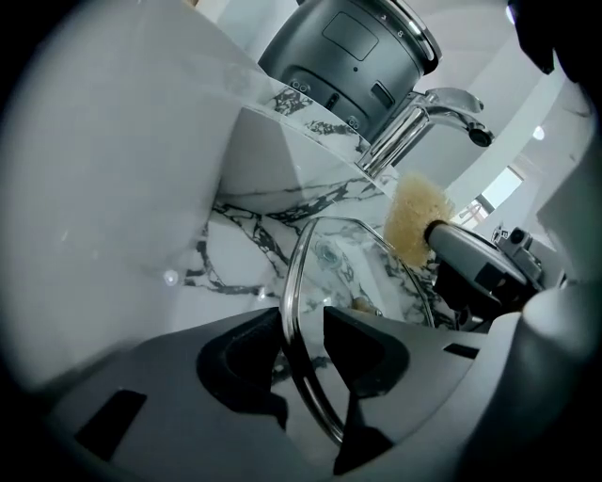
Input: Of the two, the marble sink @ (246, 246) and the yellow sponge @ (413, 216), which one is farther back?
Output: the marble sink
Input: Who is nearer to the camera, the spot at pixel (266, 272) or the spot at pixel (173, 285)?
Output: the spot at pixel (173, 285)
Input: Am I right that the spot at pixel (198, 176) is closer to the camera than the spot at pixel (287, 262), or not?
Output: yep
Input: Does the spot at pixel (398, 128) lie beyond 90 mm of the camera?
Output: yep
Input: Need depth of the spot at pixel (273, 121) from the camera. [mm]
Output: 122 mm
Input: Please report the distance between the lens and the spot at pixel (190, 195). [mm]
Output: 87 mm
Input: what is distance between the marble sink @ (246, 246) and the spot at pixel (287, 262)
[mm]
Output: 59 mm
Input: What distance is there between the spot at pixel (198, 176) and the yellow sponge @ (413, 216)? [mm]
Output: 185 mm
